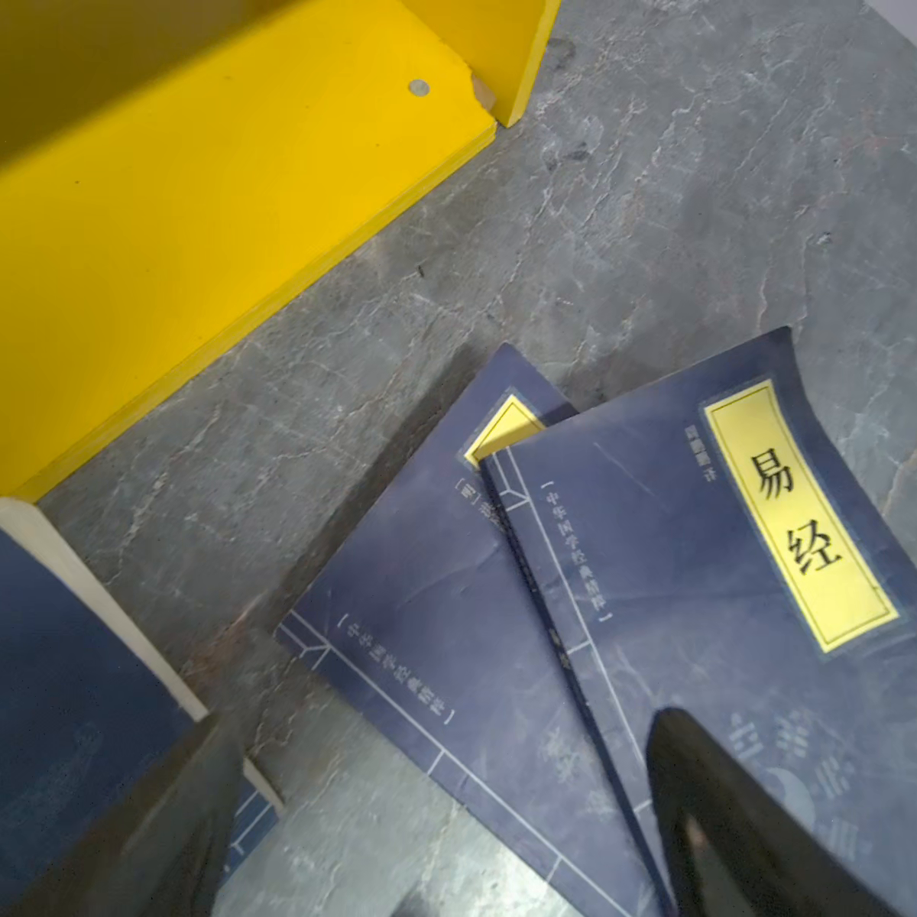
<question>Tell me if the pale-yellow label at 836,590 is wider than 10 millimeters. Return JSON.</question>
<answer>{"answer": true}</answer>
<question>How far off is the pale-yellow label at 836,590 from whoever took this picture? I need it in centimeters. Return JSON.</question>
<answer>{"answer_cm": 18.0}</answer>
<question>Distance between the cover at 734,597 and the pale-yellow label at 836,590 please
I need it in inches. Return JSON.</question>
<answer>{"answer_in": 1.4}</answer>
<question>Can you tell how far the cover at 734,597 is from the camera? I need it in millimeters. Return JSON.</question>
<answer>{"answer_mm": 178}</answer>
